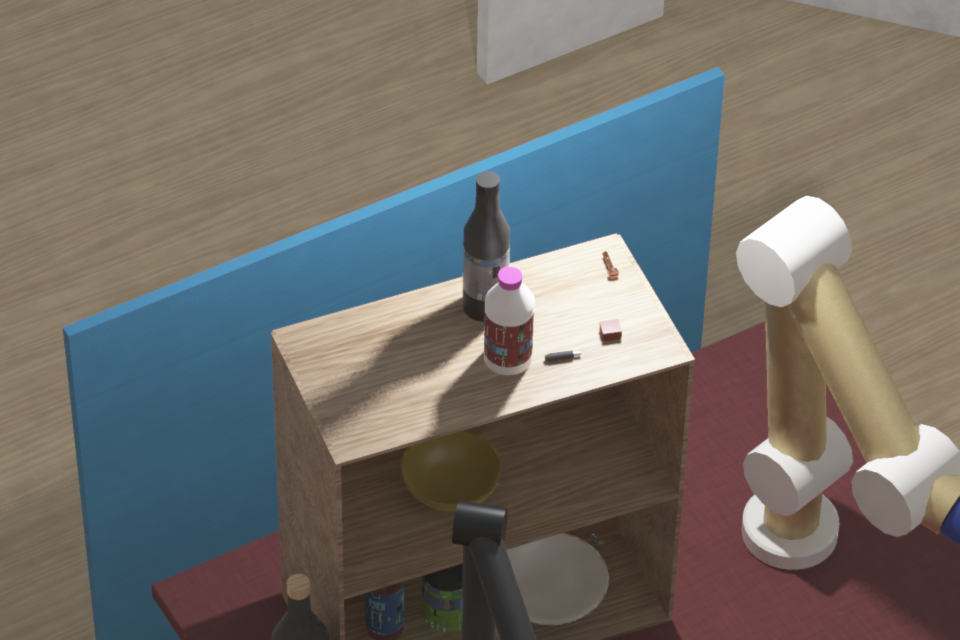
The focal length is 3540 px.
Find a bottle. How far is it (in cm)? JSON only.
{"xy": [509, 324], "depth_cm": 447.8}
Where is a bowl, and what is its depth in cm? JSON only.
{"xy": [559, 578], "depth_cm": 499.9}
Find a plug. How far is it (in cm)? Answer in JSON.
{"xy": [561, 355], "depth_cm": 455.9}
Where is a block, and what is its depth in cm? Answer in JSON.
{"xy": [610, 330], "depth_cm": 458.3}
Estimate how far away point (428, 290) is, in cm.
464.8
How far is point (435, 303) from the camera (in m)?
4.632
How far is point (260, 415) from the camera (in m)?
5.190
